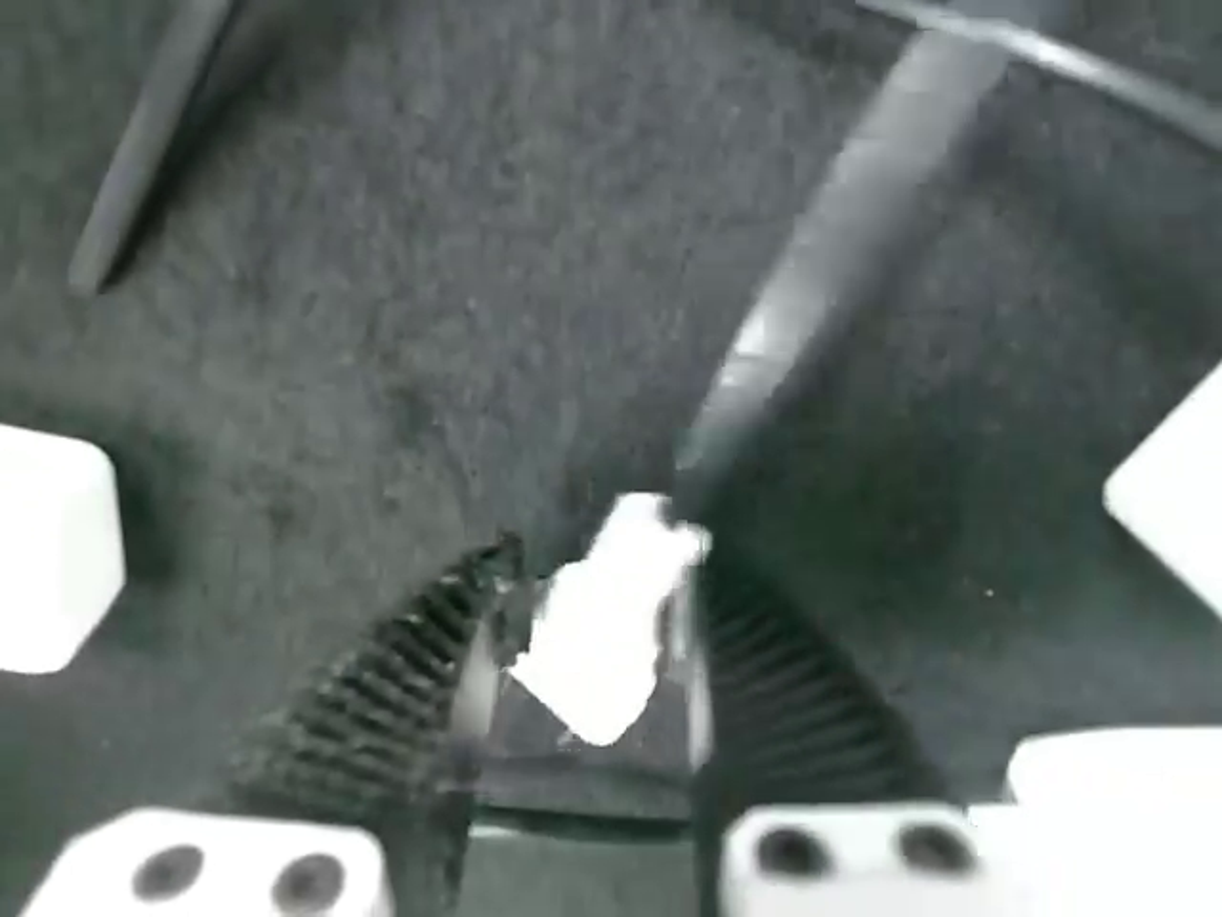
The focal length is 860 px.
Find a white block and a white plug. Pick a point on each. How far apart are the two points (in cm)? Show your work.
White block: pixel (48, 556), depth: about 13.3 cm
White plug: pixel (606, 614), depth: about 12.5 cm
Offset across the image: about 8.5 cm
Depth offset = 13.3 - 12.5 = 0.8 cm
Straight-line distance = sqrt(offset across the image^2 + depth offset^2) = sqrt(8.5^2 + 0.8^2) = 8.5 cm
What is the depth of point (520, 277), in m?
0.12
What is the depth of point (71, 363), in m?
0.13
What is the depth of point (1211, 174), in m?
0.10
